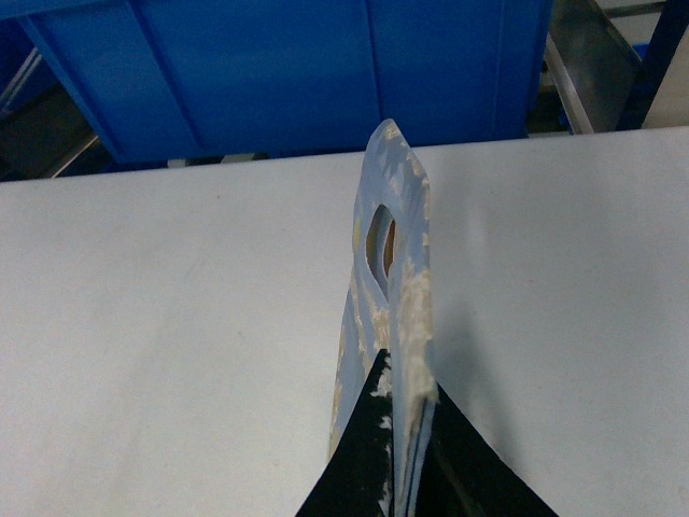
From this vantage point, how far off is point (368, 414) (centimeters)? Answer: It's about 7.6 cm away.
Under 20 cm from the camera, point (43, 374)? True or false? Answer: False.
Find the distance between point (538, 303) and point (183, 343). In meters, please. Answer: 0.208 m
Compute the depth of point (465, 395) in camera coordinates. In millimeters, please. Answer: About 214 mm from the camera.
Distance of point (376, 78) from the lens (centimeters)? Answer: Looks like 33.8 cm.
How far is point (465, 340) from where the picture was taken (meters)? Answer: Its depth is about 0.229 m.
